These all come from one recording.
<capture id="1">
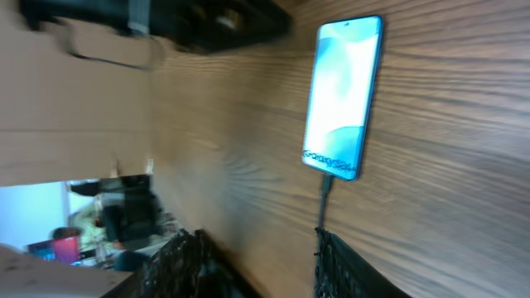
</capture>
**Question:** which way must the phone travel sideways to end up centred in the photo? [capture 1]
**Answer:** left

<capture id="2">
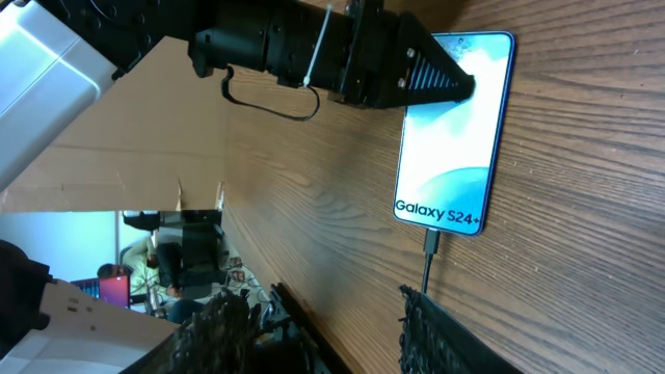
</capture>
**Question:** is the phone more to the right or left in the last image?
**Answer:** right

